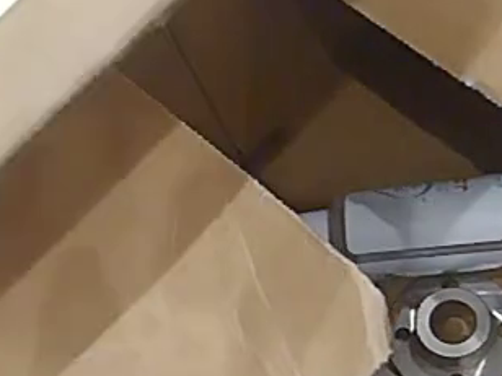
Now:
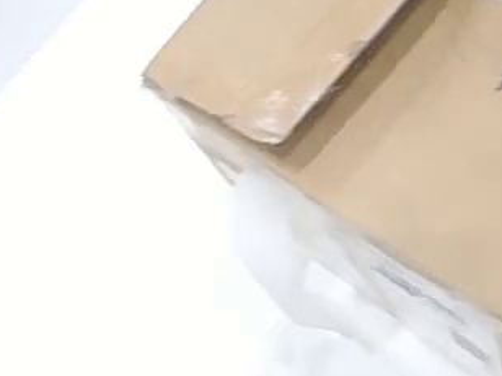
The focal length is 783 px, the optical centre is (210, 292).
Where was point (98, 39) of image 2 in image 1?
out of view
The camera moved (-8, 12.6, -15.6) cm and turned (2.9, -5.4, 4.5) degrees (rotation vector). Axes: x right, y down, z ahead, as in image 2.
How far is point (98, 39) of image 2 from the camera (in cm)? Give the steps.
Match in image 1: out of view, so can't triangulate
Depth by eye: about 67.3 cm
